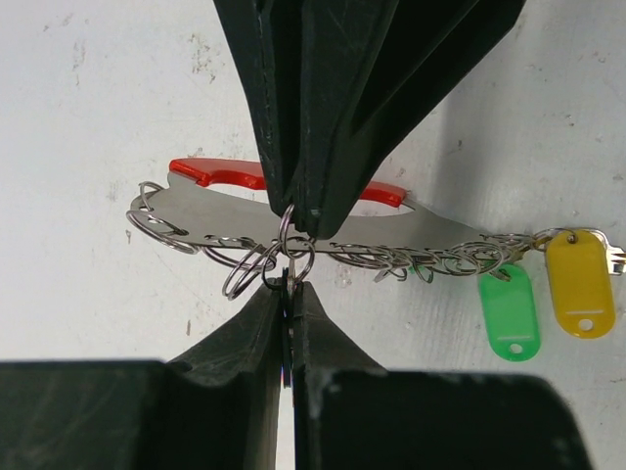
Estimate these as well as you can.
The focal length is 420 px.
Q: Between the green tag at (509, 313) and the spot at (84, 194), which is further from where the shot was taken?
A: The spot at (84, 194).
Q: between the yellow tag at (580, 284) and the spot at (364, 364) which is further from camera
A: The yellow tag at (580, 284).
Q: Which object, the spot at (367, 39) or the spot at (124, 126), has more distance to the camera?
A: The spot at (124, 126).
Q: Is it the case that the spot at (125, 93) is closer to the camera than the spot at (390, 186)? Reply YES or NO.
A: NO.
